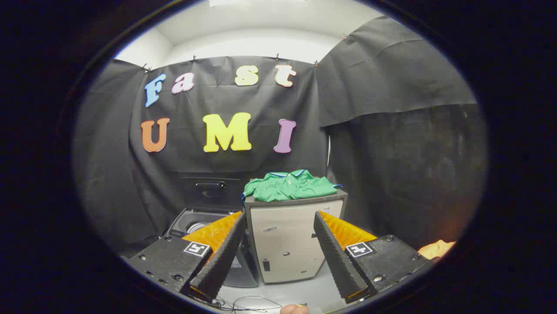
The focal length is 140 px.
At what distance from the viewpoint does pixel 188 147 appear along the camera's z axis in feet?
2.914

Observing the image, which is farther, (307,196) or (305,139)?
(305,139)

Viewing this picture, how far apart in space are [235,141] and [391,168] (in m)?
1.002

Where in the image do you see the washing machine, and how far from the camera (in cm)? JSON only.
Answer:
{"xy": [196, 222], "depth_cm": 61.4}

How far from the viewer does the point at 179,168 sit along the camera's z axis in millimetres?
886

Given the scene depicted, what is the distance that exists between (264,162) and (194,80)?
1.028m

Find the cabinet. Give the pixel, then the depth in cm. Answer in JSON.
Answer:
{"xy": [285, 244], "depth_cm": 44.8}

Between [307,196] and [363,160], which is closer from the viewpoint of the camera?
[307,196]

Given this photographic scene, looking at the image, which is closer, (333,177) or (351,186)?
(351,186)

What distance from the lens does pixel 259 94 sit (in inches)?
38.43

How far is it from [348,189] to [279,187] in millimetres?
572

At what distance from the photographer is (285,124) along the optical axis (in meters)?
1.047

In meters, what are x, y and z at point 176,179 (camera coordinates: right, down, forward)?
(-0.869, 0.196, 0.885)

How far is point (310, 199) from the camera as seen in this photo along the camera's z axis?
18.38 inches

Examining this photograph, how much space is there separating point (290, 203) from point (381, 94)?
2.262 ft

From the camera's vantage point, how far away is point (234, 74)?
0.911 m

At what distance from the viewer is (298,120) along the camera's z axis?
1068 mm

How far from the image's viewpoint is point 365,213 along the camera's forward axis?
0.689 m

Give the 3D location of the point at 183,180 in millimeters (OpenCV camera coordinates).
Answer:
(-790, 200, 904)

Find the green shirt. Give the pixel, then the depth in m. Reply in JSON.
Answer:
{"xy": [289, 186], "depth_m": 0.568}
